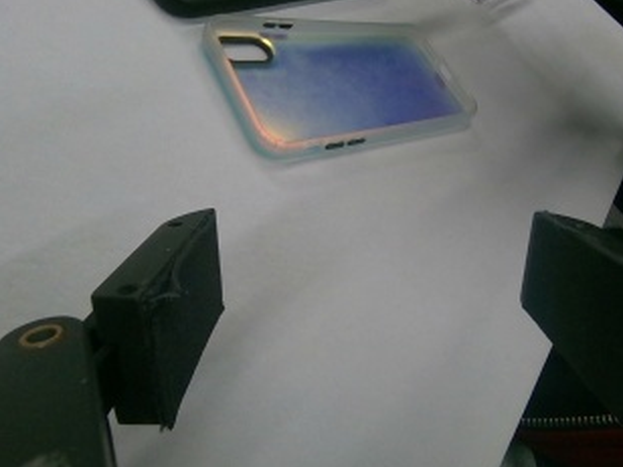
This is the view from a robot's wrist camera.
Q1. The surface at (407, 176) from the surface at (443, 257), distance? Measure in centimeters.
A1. 4.4

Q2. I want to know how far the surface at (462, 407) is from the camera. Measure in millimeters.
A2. 167

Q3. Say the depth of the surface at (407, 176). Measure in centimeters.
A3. 21.6

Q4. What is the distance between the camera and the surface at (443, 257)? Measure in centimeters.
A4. 20.0

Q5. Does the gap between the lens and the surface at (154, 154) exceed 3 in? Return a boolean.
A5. True

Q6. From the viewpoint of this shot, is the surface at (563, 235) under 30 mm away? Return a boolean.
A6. False

